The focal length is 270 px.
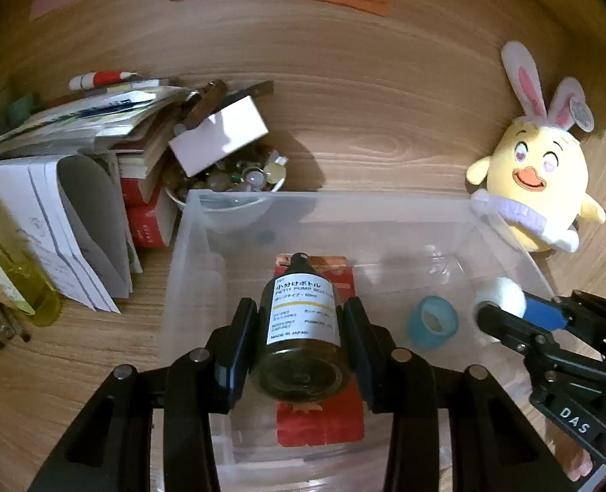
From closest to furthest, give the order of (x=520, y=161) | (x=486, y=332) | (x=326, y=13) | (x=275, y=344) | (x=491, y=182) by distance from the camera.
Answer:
(x=275, y=344), (x=486, y=332), (x=326, y=13), (x=520, y=161), (x=491, y=182)

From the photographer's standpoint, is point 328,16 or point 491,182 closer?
point 328,16

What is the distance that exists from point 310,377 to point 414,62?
0.299m

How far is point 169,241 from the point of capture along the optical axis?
0.212 meters

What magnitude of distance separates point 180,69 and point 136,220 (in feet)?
0.479

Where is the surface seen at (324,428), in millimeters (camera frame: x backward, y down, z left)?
(-129, 109, -13)

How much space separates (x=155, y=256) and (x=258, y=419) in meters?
0.162

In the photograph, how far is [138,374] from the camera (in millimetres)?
68

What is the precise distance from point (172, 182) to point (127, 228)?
5.3cm

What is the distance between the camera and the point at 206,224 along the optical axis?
17.5cm

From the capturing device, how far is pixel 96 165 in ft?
0.387

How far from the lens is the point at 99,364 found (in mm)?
136

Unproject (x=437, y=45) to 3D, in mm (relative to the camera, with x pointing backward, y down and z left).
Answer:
(-199, -218, -149)

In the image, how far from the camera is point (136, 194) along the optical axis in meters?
0.161

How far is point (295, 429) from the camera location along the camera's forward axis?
0.416 feet

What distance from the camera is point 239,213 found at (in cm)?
17.3

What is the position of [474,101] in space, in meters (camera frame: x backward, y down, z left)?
(-0.251, -0.185, -0.225)

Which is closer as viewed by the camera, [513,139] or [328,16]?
[328,16]

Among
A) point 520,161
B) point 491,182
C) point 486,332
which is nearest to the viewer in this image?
point 486,332

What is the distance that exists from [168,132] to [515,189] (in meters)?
0.369

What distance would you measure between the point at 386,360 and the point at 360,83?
25.7 centimetres

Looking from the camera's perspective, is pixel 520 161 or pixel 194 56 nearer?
pixel 194 56

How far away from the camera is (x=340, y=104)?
246mm
